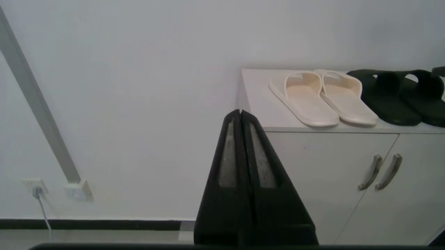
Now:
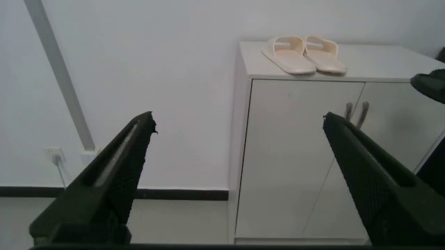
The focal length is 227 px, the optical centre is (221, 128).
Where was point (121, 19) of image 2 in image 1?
[103, 43]
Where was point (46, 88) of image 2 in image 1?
[20, 119]
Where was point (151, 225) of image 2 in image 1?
out of view
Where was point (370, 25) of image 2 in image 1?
[393, 49]
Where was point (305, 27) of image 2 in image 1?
[319, 51]
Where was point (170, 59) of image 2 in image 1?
[162, 87]
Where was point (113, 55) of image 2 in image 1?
[96, 83]
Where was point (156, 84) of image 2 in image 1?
[146, 114]
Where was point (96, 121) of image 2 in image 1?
[80, 153]
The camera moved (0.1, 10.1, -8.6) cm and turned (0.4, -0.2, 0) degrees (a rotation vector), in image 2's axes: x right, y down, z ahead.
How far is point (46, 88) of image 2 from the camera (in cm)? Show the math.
In image 1: (20, 119)
Lens distortion: small
With the camera's turn undone = (20, 119) rotated by (-0.4, 0.2, 0) degrees = (21, 121)
Shift in y = 121 - 88 = 33 px
Pixels from centre = 121 - 128 = -7 px
Depth = (focal length * move down - pixels from centre * move ahead) / shift = (227 * 10.1 - (-7) * (-8.6)) / 33 = (2292.7 - 60.2) / 33 = 2232.5 / 33 = 67.7 cm
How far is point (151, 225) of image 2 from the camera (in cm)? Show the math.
In image 1: out of view, so can't triangulate
Depth: about 87.4 cm
